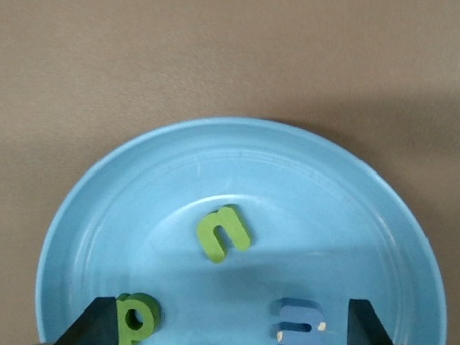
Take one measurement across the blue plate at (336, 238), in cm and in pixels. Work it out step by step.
True size ≈ 18.8 cm
Edge pixels: (39, 264), (436, 264)
Apparent size = 436 − 39 = 397 px
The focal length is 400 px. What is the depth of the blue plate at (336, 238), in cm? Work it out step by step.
Depth = focal length × true size / apparent size = 400 × 18.8 / 397 = 18.9 cm
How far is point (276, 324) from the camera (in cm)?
21.0
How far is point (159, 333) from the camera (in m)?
0.217
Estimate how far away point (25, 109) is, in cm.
21.0
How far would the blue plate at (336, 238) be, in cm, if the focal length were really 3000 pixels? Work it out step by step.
Depth = focal length × true size / apparent size = 3000 × 18.8 / 397 = 142.1 cm
